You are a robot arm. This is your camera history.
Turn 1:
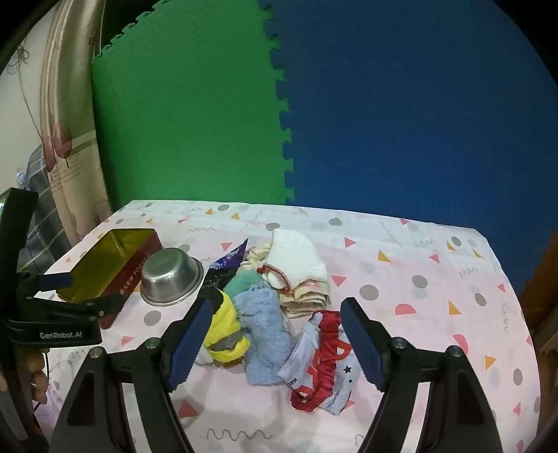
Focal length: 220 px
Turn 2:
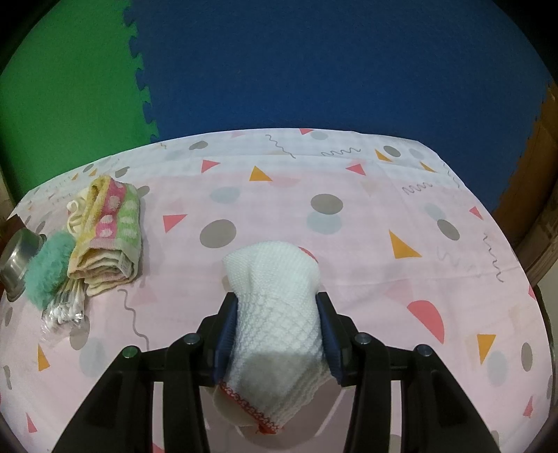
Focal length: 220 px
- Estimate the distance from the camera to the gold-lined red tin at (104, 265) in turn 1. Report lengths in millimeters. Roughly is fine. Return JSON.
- {"value_mm": 390}
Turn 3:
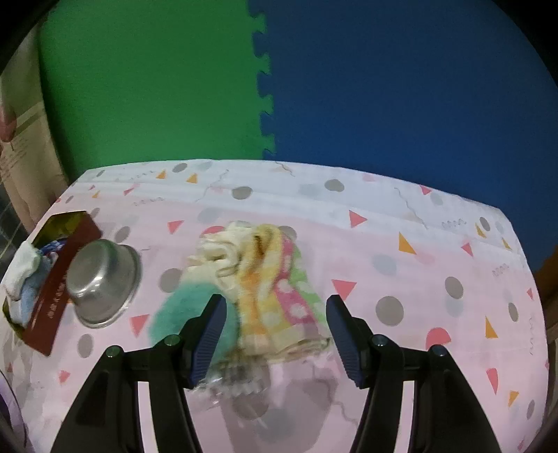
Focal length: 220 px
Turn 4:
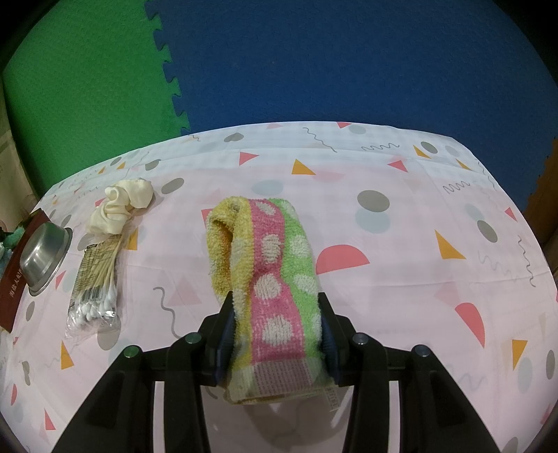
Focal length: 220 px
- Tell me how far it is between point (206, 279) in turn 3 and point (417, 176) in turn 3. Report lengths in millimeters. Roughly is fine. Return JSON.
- {"value_mm": 371}
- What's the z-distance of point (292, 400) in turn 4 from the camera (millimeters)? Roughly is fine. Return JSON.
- {"value_mm": 89}
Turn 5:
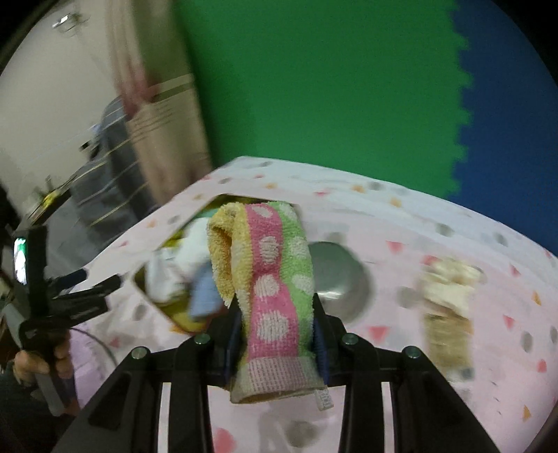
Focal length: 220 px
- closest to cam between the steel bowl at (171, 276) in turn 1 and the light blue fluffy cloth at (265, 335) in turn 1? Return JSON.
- {"value": "light blue fluffy cloth"}
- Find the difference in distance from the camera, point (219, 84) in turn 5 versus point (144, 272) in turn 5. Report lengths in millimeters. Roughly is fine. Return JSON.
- {"value_mm": 243}
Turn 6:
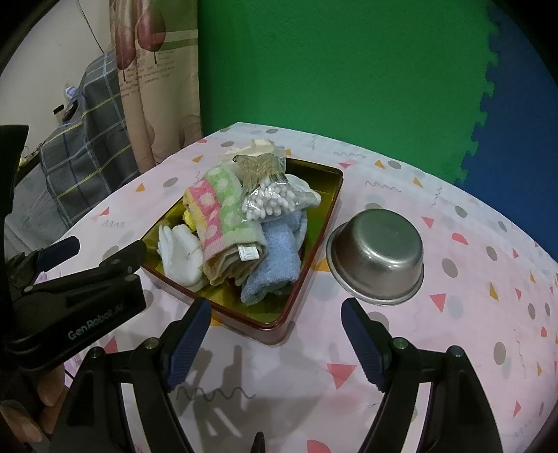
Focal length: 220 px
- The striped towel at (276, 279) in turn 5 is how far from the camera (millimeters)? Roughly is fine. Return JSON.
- {"value_mm": 104}
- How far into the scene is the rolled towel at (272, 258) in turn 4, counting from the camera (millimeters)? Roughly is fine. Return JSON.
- {"value_mm": 107}
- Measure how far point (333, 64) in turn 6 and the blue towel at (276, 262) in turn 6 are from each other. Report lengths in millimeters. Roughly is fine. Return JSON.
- {"value_mm": 457}
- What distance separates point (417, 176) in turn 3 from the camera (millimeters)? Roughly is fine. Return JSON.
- {"value_mm": 308}
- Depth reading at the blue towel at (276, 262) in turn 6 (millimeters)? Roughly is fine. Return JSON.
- {"value_mm": 164}
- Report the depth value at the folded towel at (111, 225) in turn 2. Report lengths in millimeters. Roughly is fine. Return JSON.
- {"value_mm": 144}
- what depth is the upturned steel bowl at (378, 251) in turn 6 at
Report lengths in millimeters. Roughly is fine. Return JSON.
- {"value_mm": 193}
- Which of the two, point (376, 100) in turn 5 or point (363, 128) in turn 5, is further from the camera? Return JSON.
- {"value": "point (363, 128) in turn 5"}
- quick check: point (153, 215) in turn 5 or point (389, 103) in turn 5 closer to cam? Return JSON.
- {"value": "point (389, 103) in turn 5"}
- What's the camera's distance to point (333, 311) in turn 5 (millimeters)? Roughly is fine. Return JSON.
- {"value_mm": 220}
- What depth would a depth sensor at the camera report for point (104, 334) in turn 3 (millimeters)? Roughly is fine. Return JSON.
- {"value_mm": 166}
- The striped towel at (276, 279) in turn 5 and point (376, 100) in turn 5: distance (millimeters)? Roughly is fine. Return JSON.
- {"value_mm": 413}
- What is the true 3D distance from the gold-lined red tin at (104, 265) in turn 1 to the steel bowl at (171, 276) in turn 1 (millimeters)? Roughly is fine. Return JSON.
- {"value_mm": 251}
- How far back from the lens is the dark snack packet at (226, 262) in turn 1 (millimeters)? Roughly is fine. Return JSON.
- {"value_mm": 339}
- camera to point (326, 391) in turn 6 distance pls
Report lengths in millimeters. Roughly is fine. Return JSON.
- {"value_mm": 144}
